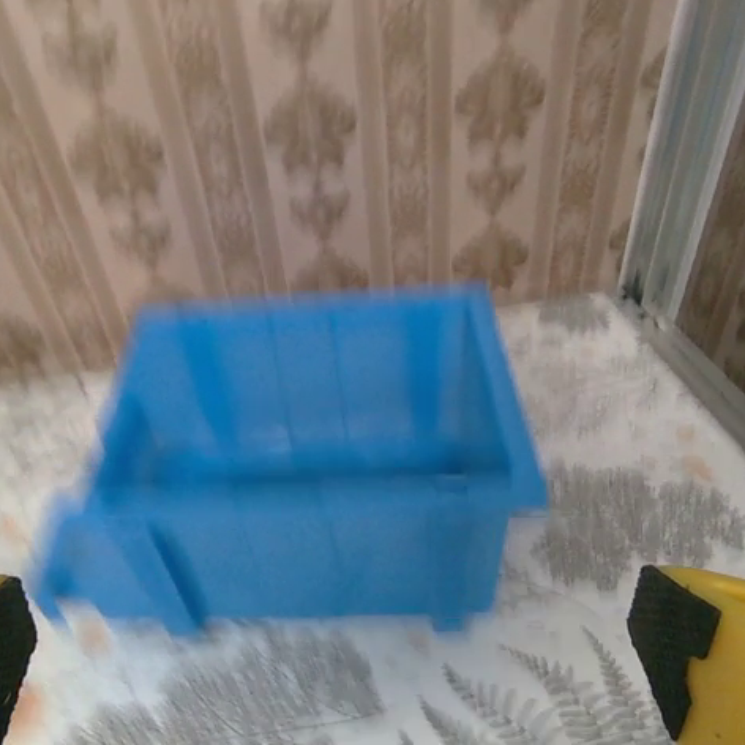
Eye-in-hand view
[request] Fingertips: closer than 0.68 m to the blue bin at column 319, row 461? Yes or no?
[reply] yes
